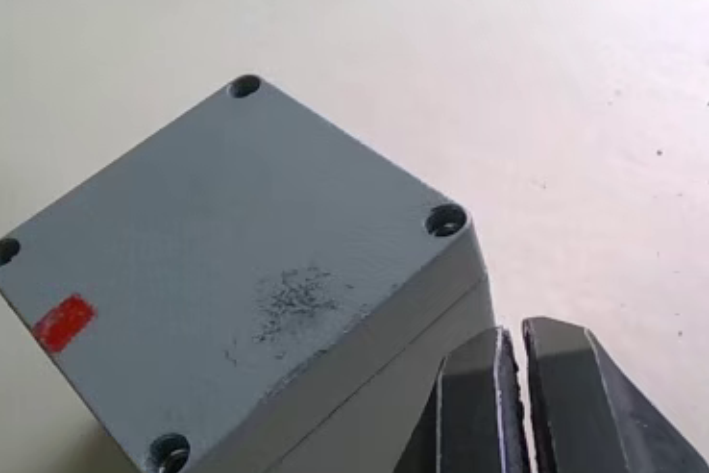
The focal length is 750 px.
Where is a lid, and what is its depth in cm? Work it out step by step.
Location: (237, 266)
Edges: (83, 399), (366, 147)
Apparent size = √((366 - 83)² + (399 - 147)²) = 379 px
Actual size ≈ 6.8 cm
Distance = focal length × actual size / apparent size = 750 × 6.8 / 379 = 13.5 cm
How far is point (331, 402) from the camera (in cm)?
13.1
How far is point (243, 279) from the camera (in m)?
0.13
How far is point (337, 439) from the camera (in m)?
0.14
